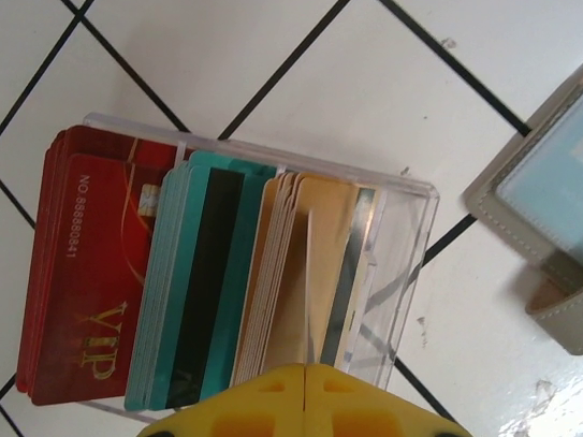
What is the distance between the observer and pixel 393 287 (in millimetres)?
174

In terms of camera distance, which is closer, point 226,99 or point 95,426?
point 226,99

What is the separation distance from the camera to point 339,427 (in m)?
0.07

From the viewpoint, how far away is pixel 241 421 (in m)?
0.07

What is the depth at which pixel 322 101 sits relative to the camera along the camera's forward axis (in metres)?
0.18

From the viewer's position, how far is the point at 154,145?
0.14m

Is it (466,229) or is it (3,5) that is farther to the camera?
(3,5)

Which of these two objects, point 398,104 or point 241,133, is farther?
point 241,133

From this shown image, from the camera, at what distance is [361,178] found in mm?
174

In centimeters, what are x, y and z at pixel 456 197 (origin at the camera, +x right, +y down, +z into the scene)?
(6.6, -0.8, 16.7)

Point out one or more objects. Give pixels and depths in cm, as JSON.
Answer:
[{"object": "tan card", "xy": [314, 282], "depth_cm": 13.3}]

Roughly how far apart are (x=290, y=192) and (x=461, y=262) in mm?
83

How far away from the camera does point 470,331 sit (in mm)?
169

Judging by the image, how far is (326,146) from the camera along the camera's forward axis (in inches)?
7.15

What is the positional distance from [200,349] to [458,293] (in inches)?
4.05

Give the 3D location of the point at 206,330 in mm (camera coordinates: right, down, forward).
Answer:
(-29, 38, 143)

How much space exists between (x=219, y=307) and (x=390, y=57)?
0.388ft

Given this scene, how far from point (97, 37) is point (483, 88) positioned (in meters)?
0.18
